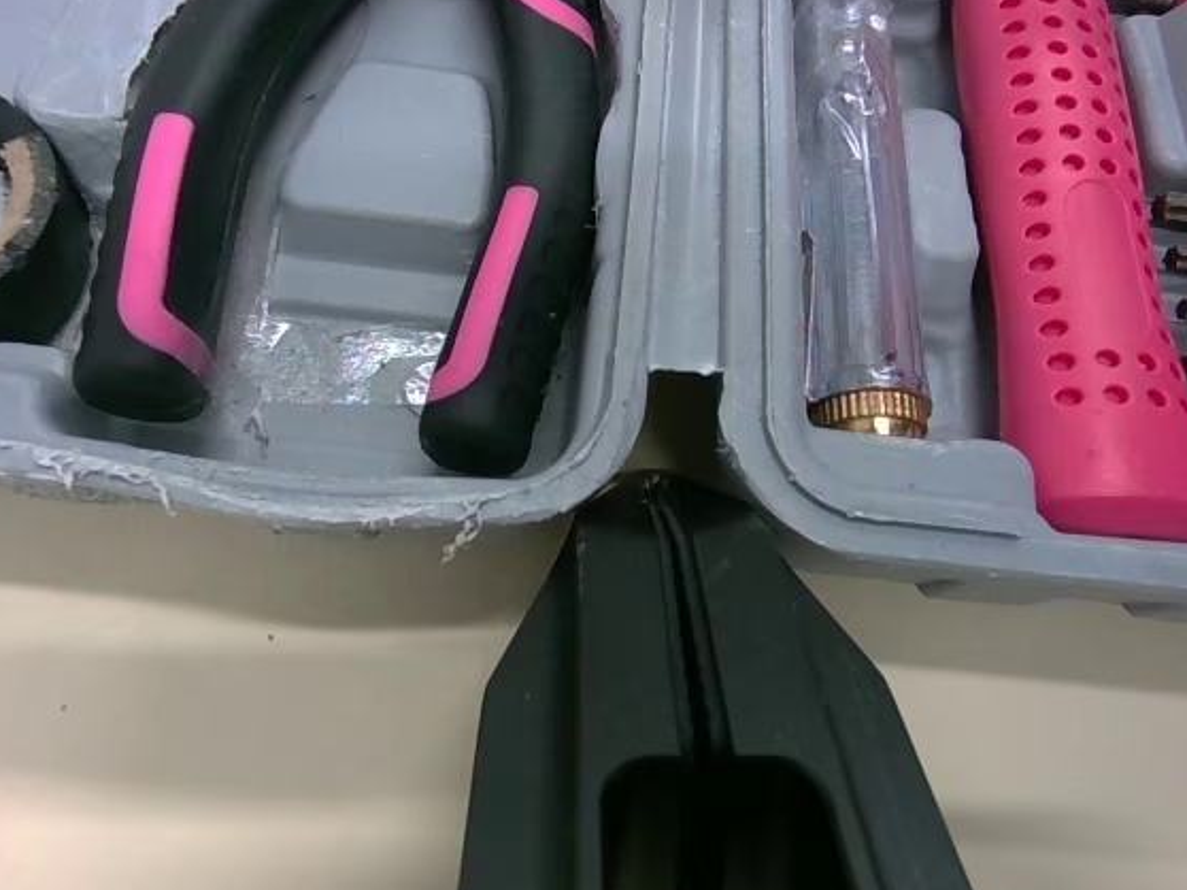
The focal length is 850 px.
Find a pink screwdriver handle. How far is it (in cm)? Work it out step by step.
Position in the image: (1071, 243)
Edge pixels: (985, 258), (1148, 218)
Span in the image = √((1148 − 985)² + (258 − 218)²) = 168 px
True span ≈ 1.9 cm
Distance from the camera = focal length × true span / span in the image = 850 × 1.9 / 168 = 9.6 cm
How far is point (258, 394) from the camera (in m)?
0.094
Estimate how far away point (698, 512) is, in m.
0.083
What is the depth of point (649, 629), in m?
0.067
